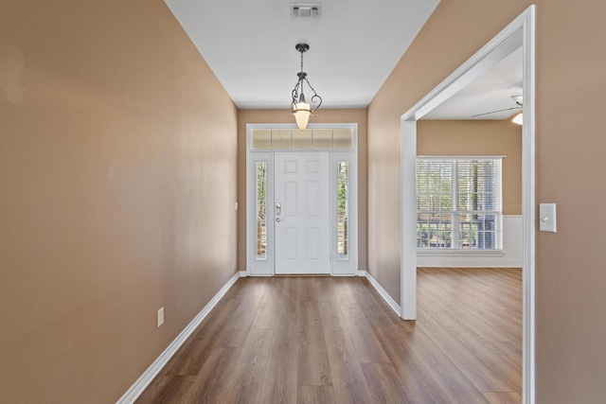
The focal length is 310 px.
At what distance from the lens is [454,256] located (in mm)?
5719

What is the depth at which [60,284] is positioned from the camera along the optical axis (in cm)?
136

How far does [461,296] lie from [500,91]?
281cm

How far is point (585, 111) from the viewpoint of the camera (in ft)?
3.87

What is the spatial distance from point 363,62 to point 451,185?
133 inches

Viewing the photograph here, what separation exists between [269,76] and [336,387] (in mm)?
3285

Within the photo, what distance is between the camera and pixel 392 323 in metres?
3.10

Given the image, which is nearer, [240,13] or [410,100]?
[240,13]

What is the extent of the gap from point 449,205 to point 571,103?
488 centimetres

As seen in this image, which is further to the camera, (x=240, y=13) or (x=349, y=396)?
(x=240, y=13)

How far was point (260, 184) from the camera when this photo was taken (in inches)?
201

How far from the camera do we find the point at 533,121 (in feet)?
4.68

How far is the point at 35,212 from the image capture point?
124cm

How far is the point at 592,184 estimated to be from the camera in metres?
1.15

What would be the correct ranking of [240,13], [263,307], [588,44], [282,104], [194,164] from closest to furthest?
1. [588,44]
2. [240,13]
3. [194,164]
4. [263,307]
5. [282,104]

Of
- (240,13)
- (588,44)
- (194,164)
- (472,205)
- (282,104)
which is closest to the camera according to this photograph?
(588,44)

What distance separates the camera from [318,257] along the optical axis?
200 inches

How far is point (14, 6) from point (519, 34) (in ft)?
7.05

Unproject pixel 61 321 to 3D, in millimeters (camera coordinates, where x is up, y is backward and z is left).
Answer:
(-518, -1365, 1050)

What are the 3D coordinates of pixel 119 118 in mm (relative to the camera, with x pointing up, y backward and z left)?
(477, -1801, 1049)

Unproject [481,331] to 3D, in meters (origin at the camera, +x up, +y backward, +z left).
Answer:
(-1.20, -2.90, -1.65)

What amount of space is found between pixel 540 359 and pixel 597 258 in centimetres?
56

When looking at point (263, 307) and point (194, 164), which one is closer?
point (194, 164)
